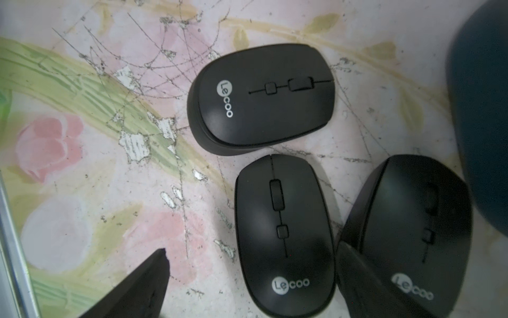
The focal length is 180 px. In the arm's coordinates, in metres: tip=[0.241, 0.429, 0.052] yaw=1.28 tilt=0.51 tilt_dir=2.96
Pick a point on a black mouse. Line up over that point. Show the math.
Black mouse: pixel (262, 97)
Spot straight below the gripper: (253, 250)
Gap right in the picture ≈ 0.005 m
Gap up in the picture ≈ 0.082 m
Picture right, in the arm's axes = (cos(yaw), sin(yaw)) = (cos(1.28), sin(1.28)) = (0.287, 0.958)
Picture up, in the arm's axes = (-sin(yaw), cos(yaw)) = (-0.958, 0.287)
Move = gap right * picture right + gap up * picture up = 0.005 * (0.287, 0.958) + 0.082 * (-0.958, 0.287) = (-0.077, 0.028) m
Goal = tip + move = (0.241, 0.429) + (-0.077, 0.028) = (0.164, 0.457) m
Distance to move = sqrt((-0.077)^2 + 0.028^2) = 0.082 m
Already lined up (within 0.02 m)? 0.082 >= 0.02, so no
